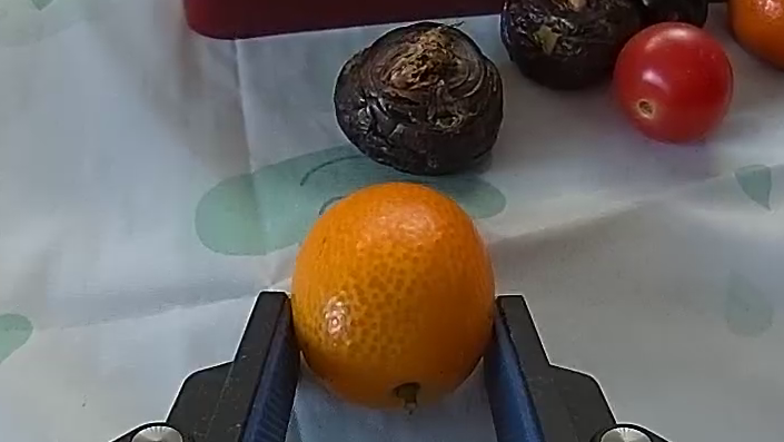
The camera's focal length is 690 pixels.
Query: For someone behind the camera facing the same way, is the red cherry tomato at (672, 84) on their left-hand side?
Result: no
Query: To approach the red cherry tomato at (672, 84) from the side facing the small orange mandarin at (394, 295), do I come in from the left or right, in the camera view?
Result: left
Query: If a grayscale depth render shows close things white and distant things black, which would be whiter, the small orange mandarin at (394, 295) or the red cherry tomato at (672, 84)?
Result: the small orange mandarin
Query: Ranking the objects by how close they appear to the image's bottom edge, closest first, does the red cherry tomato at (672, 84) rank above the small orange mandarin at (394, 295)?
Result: no
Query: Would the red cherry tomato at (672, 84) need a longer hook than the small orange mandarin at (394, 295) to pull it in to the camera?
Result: yes
